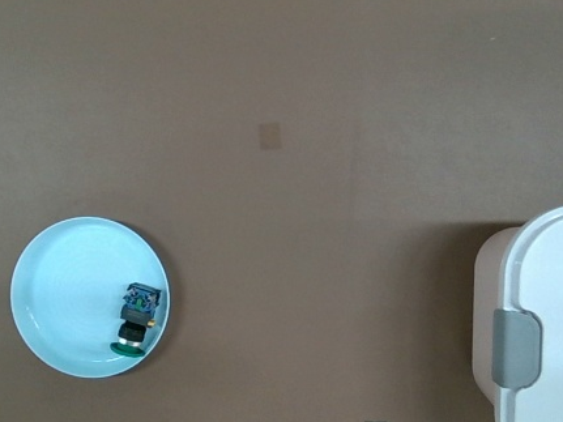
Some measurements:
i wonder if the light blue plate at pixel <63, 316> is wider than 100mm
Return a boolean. True
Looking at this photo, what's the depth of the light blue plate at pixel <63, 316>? Roughly 59.2cm
